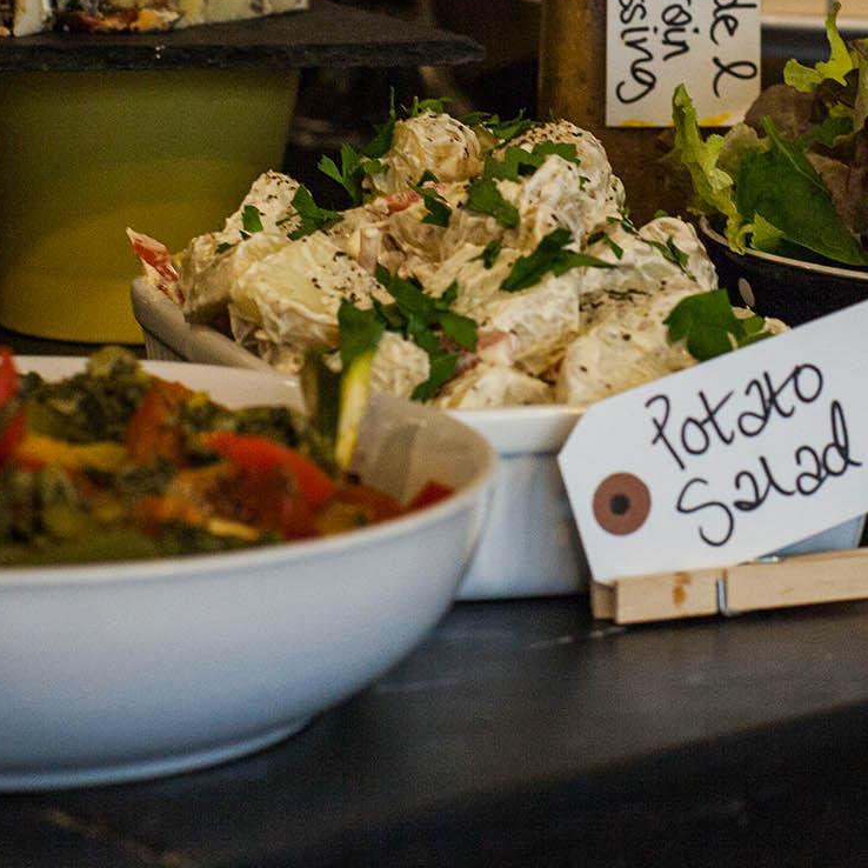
### What's the straight distance from the white bowl of potato salad at (462, 305) over to the white ceramic bowl at (513, 495)? A rough figure will do. Reply in plain English.
The real-world distance between the white bowl of potato salad at (462, 305) and the white ceramic bowl at (513, 495) is approximately 6 centimetres.

